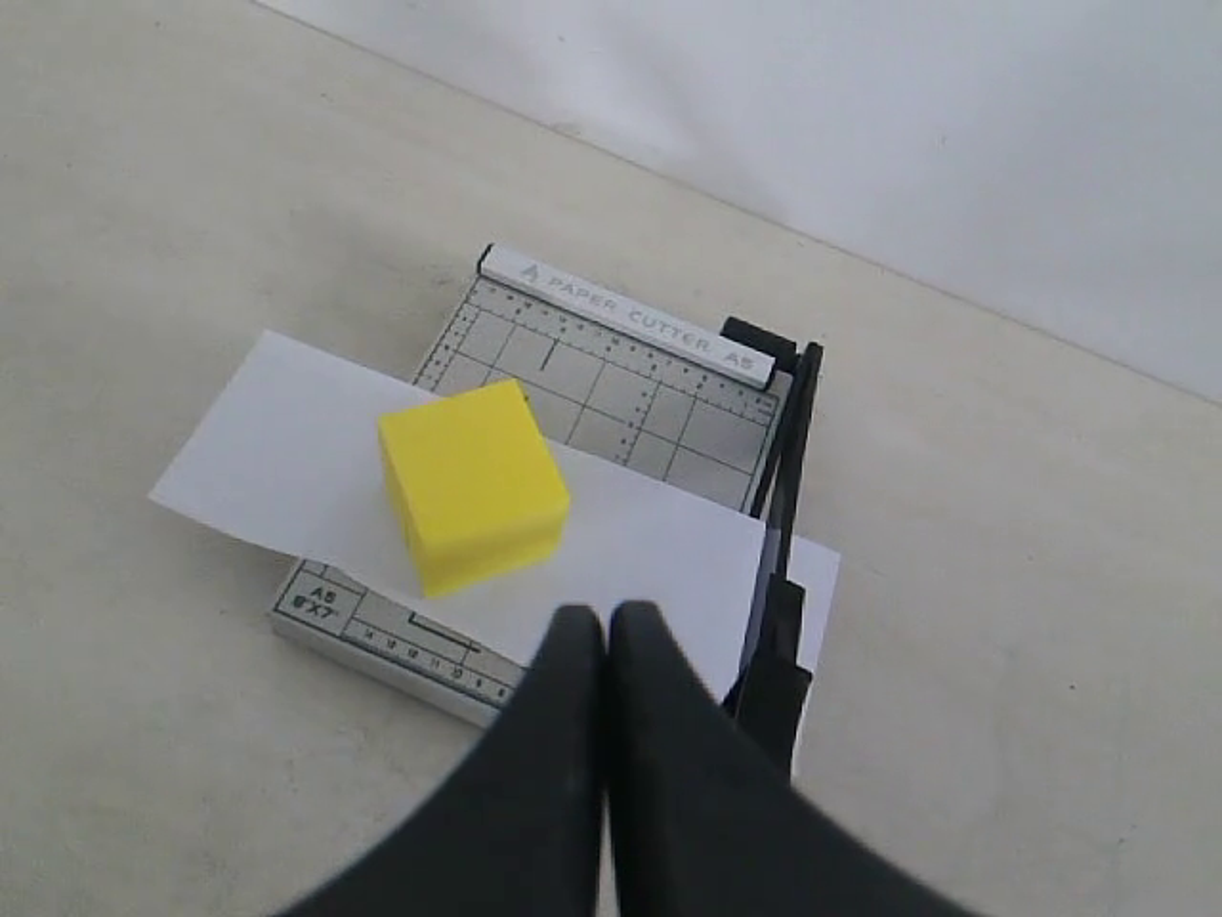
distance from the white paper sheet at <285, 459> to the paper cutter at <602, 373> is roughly 159 mm
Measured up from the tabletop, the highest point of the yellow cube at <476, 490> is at 98 mm.
